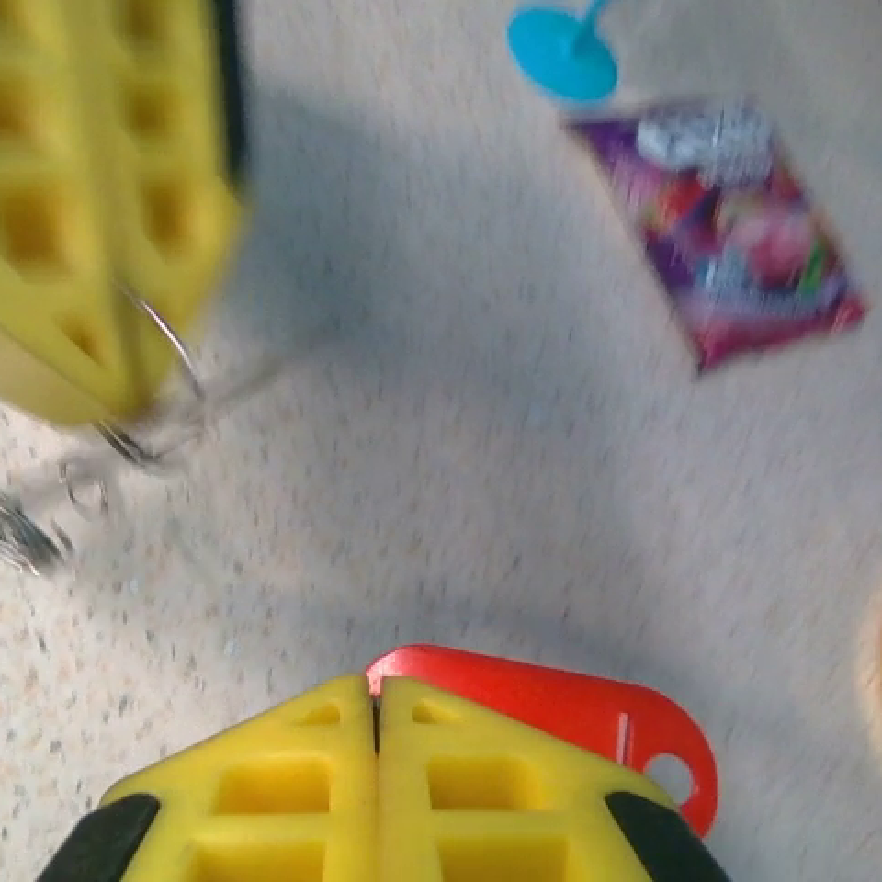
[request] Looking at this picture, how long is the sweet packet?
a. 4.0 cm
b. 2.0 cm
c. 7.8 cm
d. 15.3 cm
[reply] d
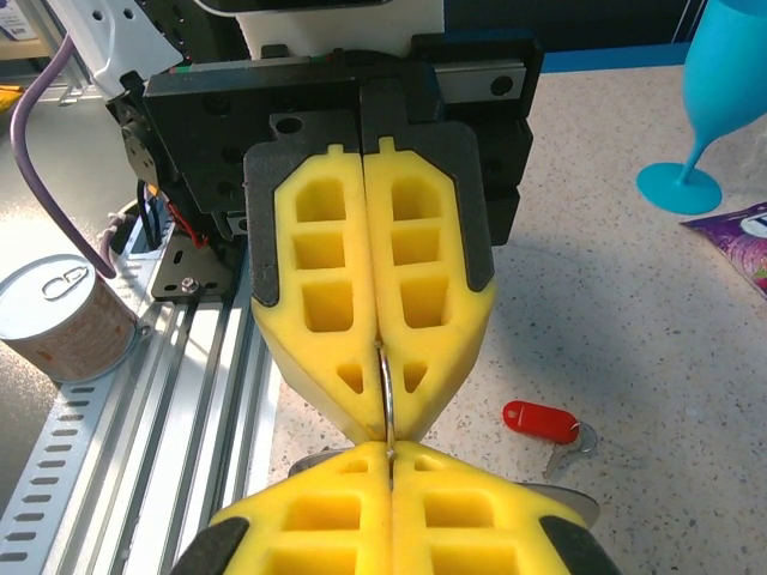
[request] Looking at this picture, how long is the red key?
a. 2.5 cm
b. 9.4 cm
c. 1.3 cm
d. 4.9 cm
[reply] d
